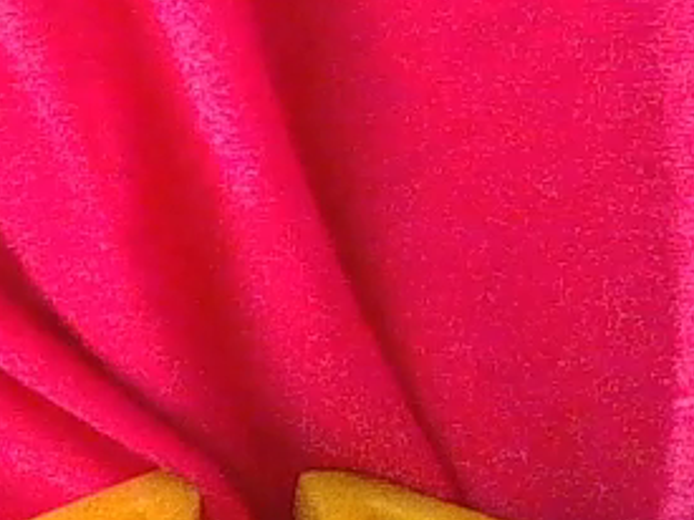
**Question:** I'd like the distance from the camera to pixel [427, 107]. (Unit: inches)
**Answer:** About 3.0 inches from the camera.

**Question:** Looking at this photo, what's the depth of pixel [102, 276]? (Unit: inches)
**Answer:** That's 3.4 inches.

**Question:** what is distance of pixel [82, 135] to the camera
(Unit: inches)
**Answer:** Pixel [82, 135] sits about 3.3 inches away.

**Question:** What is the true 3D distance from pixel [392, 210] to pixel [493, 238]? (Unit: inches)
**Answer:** I get 0.3 inches.

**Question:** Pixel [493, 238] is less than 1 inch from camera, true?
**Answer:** No.

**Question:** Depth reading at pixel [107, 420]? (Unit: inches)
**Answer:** The camera is 3.5 inches from pixel [107, 420].

